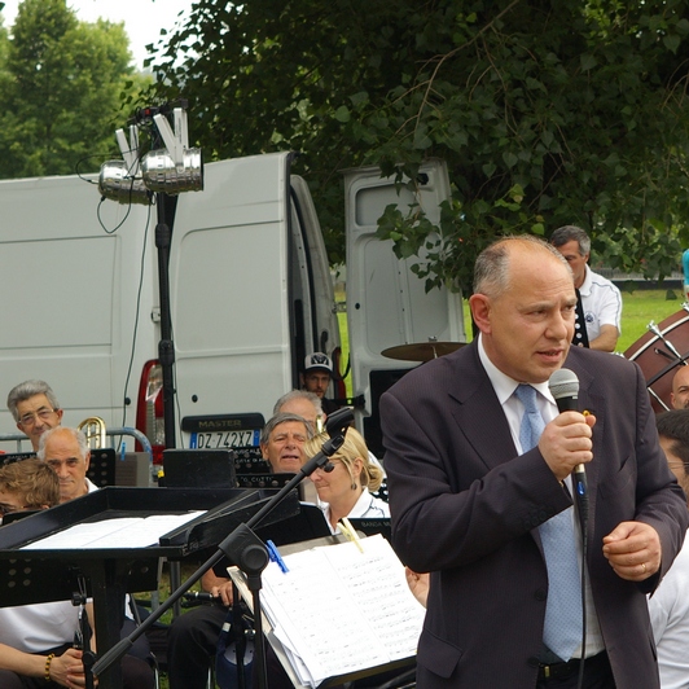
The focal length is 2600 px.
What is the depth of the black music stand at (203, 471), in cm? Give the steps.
Opposite edges: (163, 468), (235, 468)
Real size ≈ 23.9 cm
Size in pixels = 235 - 163 = 72 px
Distance from the camera = focal length × real size / size in pixels = 2600 × 23.9 / 72 = 863.1 cm
